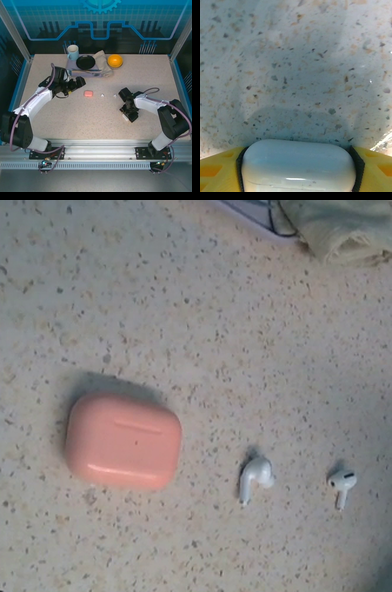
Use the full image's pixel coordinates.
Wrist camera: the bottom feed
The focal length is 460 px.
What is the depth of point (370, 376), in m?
0.382
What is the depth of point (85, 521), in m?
0.232
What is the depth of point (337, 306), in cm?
35.3
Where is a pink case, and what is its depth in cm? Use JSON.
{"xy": [124, 442], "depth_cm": 22.2}
